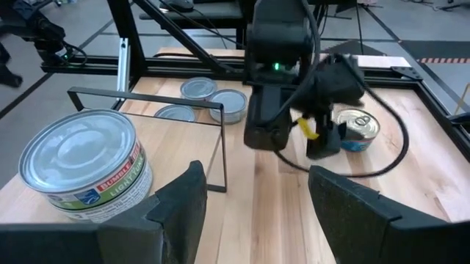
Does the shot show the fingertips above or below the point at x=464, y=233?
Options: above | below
above
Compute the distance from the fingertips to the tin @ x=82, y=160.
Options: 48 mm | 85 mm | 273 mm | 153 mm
153 mm
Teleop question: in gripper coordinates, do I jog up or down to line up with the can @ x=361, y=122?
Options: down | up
down
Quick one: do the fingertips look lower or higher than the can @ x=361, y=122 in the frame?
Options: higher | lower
lower
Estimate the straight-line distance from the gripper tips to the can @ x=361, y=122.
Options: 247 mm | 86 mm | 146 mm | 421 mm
421 mm
